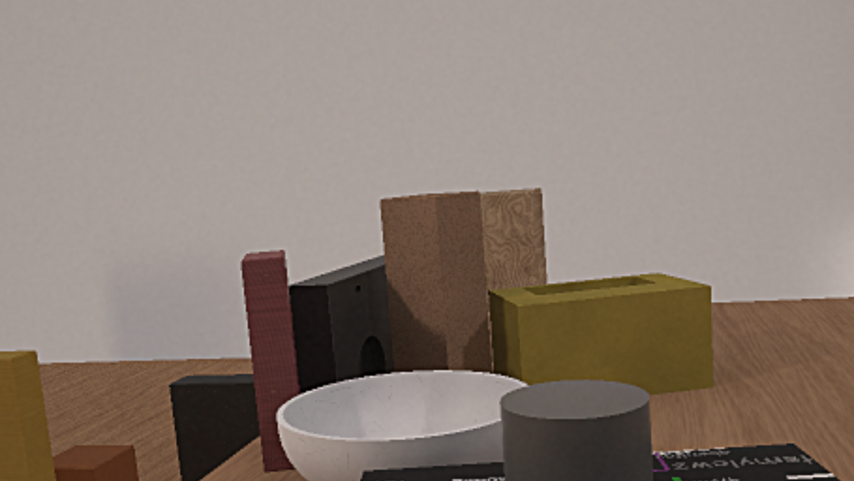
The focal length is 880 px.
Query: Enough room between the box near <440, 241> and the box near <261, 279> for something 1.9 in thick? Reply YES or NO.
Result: YES
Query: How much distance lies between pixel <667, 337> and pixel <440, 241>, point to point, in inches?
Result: around 6.4 in
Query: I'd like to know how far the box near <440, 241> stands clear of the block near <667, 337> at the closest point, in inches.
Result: around 0.4 in
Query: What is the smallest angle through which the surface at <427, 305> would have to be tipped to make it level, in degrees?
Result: around 90°
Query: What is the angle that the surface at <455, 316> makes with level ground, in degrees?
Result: around 90°
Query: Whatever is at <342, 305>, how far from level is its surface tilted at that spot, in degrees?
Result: around 90°
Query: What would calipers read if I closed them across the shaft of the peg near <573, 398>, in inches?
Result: around 2.0 in
